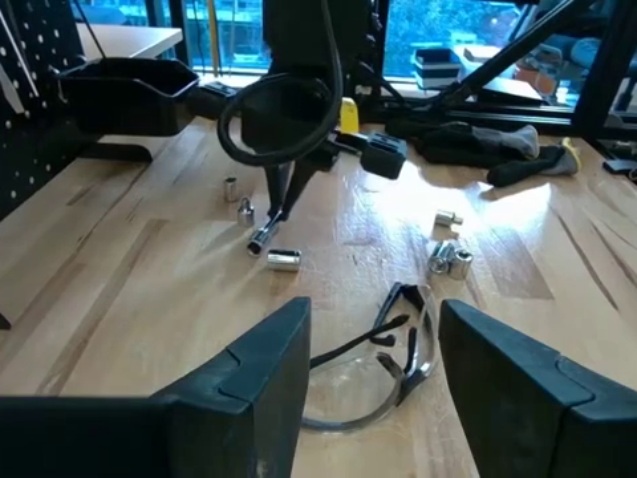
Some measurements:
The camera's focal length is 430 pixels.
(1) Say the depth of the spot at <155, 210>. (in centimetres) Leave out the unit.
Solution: 41.6
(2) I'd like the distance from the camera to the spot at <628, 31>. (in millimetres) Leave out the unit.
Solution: 543
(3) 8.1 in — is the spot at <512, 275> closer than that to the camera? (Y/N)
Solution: N
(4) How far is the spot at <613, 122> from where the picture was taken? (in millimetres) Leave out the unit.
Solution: 621
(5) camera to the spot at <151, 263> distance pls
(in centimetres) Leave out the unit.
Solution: 35.0
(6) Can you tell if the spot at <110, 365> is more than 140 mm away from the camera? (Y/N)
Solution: Y
